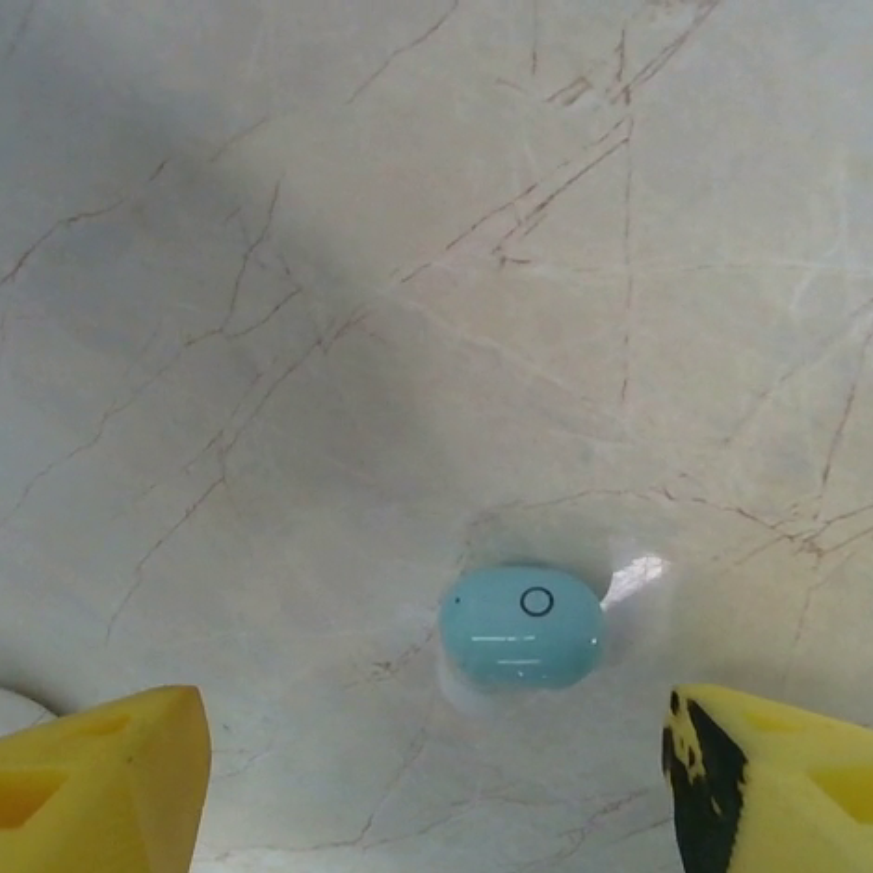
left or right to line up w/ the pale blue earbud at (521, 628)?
Right
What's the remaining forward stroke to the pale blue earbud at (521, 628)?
7 mm
